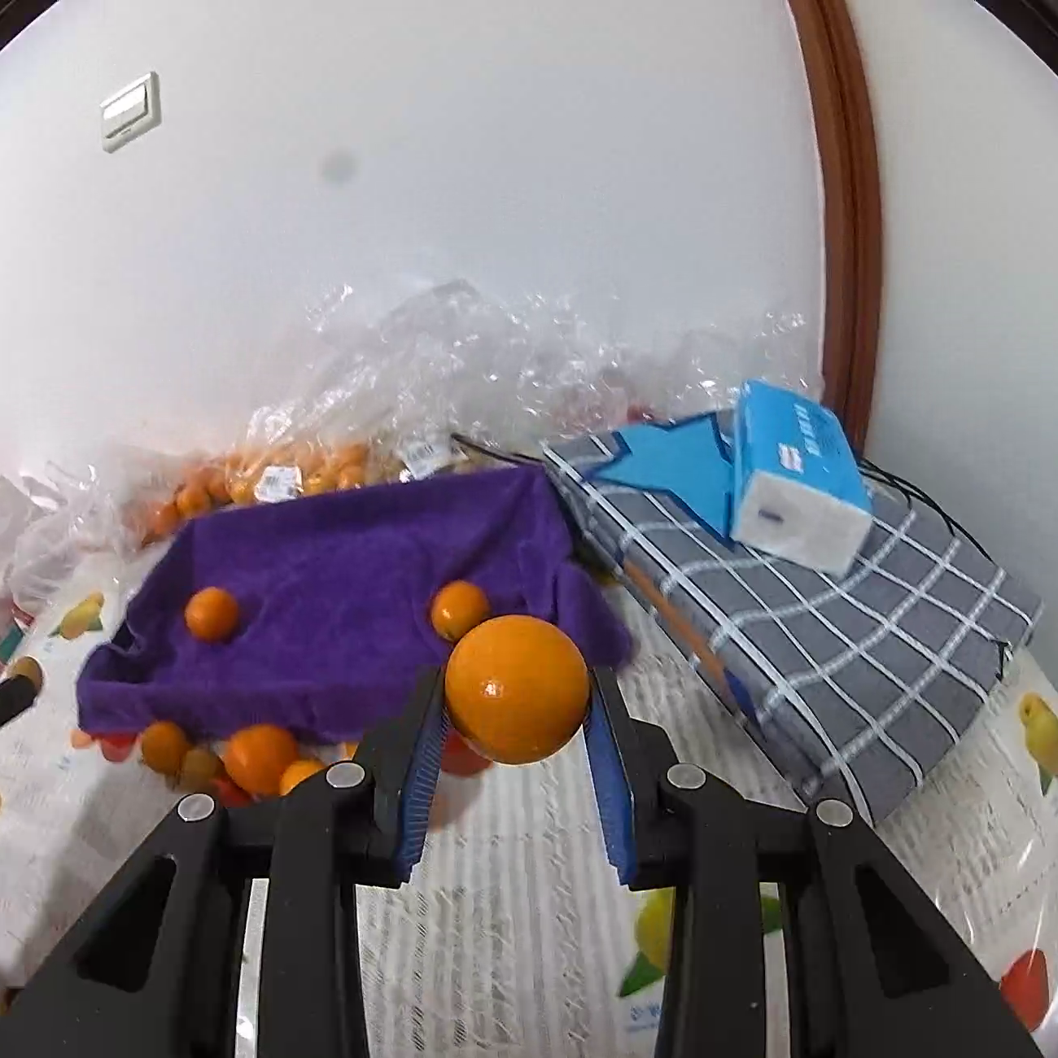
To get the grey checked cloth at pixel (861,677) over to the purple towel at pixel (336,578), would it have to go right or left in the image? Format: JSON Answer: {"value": "left"}
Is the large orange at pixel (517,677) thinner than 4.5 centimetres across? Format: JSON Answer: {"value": true}
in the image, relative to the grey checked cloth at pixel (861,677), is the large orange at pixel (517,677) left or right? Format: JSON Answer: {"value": "left"}
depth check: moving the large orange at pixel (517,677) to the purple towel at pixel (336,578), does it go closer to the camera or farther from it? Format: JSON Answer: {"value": "farther"}
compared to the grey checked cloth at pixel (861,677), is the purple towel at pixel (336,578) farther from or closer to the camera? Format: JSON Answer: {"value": "farther"}
